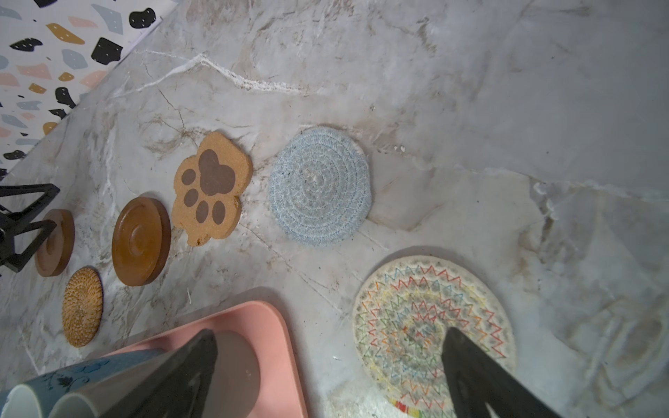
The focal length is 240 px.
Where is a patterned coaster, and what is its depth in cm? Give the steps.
Location: (416, 307)
Edge pixels: (371, 379), (486, 285)
Size in pixels = √((486 − 371)² + (379 − 285)²) = 149 px
Physical size ≈ 10.5 cm
Distance = focal length × physical size ÷ size in pixels = 240 × 10.5 ÷ 149 = 16.9 cm
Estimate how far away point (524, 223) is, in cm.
15.8
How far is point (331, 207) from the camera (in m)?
0.213
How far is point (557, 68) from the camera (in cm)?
16.0
